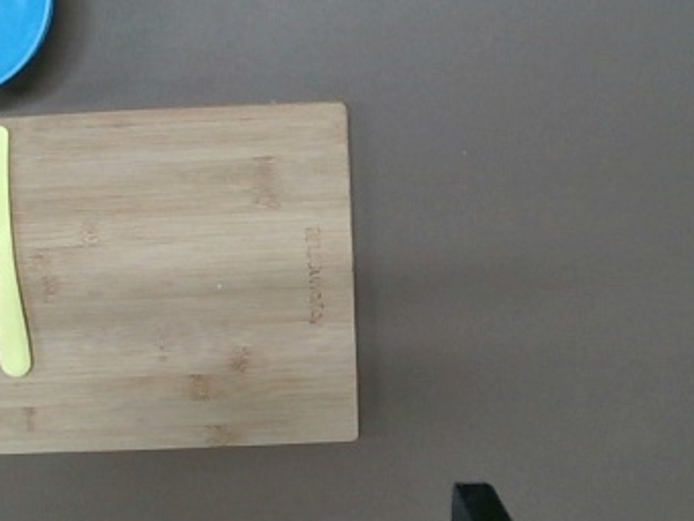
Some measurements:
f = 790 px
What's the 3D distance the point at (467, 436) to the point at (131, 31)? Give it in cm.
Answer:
37.2 cm
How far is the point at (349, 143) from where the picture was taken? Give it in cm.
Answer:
54.3 cm
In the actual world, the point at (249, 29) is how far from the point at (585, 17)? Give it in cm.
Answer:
22.8 cm
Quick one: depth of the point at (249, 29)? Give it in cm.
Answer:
52.3 cm
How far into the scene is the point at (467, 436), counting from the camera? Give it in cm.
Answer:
59.0 cm
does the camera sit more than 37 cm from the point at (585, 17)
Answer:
yes
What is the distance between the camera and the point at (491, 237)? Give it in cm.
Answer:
56.4 cm
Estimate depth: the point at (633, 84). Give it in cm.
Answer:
55.2 cm
